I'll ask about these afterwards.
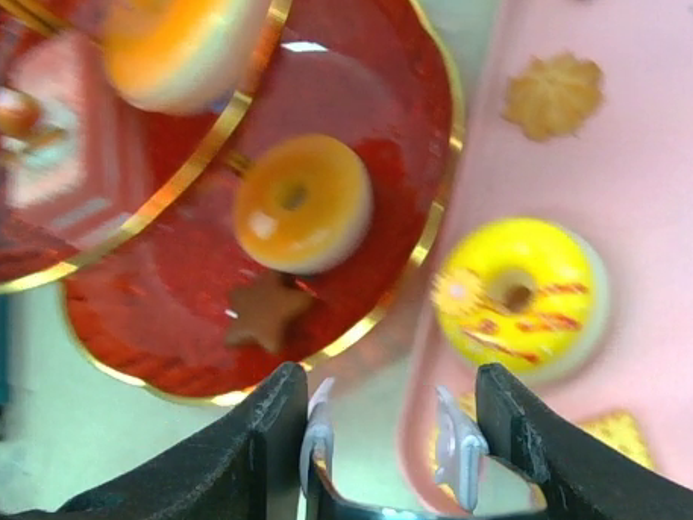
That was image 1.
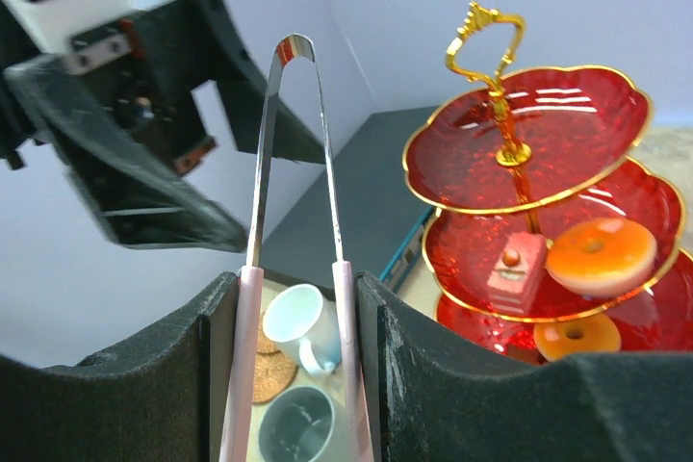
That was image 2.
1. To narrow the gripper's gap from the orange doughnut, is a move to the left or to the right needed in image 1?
Left.
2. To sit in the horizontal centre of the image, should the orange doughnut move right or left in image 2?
Left.
